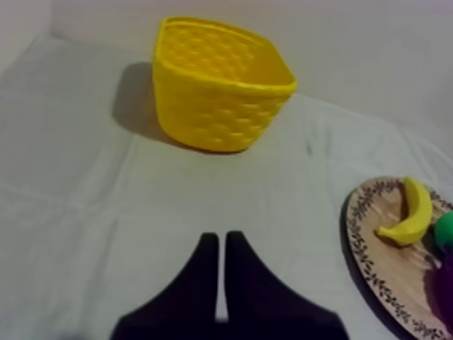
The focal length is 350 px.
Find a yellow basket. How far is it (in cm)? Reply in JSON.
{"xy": [221, 86], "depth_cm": 38.9}
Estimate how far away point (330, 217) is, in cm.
43.1
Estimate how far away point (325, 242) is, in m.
0.40
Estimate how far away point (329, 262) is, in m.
0.37
